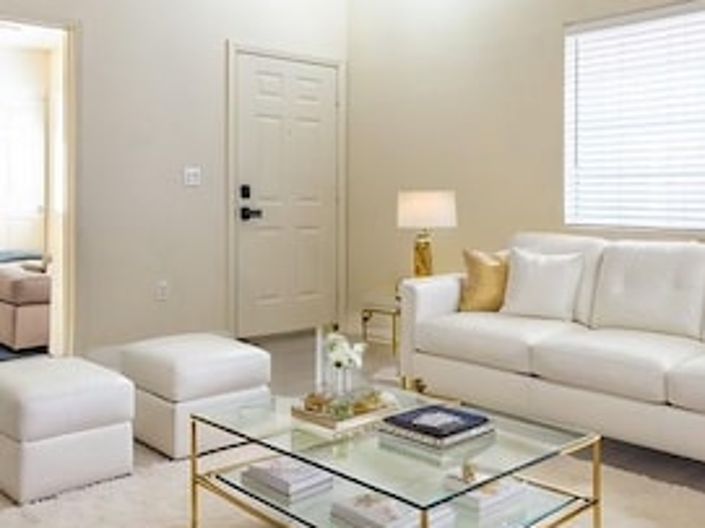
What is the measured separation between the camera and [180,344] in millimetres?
3670

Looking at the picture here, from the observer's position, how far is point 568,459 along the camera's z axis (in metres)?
3.44

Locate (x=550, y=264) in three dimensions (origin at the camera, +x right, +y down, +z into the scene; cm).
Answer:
(102, -1, 419)

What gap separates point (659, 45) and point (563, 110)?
679 mm

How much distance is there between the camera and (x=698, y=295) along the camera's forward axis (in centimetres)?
371

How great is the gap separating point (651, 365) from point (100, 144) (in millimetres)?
3405

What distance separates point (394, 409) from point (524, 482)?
1.68 feet

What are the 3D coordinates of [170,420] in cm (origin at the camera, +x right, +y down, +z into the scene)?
(-74, 63, 341)

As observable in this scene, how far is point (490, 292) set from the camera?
4.30 metres

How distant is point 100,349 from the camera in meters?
5.06

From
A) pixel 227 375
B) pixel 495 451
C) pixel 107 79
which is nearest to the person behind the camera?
pixel 495 451

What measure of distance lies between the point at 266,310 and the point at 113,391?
281cm

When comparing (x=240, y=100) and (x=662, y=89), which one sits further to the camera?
(x=240, y=100)

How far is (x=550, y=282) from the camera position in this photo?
4.16m

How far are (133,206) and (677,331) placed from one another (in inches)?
128

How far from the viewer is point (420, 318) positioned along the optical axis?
4172 millimetres

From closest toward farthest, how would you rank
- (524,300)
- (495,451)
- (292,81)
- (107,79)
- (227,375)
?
1. (495,451)
2. (227,375)
3. (524,300)
4. (107,79)
5. (292,81)

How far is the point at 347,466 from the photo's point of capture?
234cm

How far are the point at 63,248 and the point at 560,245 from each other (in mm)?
2913

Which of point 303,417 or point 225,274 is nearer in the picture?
point 303,417

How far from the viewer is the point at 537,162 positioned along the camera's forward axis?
16.7 feet

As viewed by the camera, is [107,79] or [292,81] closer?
[107,79]

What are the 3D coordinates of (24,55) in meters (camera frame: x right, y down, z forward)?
(-3.26, -2.09, 8.07)
